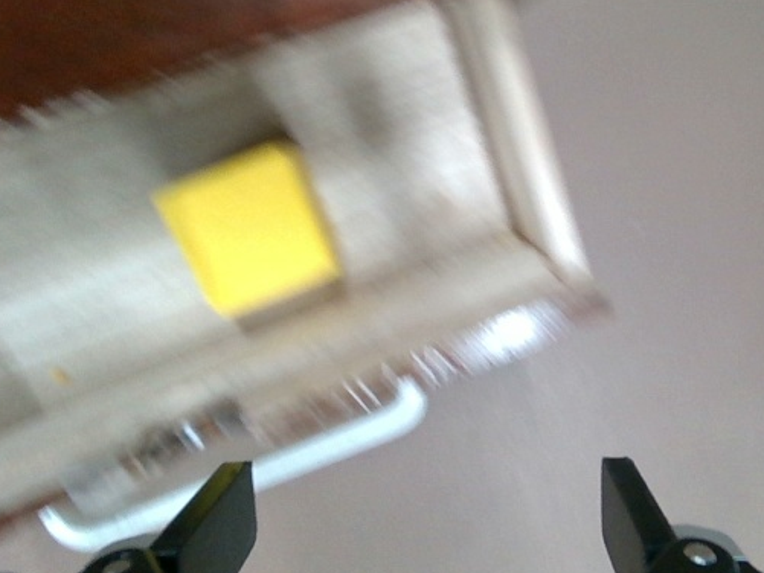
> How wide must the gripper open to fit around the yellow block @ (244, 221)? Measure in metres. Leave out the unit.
0.051
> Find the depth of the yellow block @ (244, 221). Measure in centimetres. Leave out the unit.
21.8
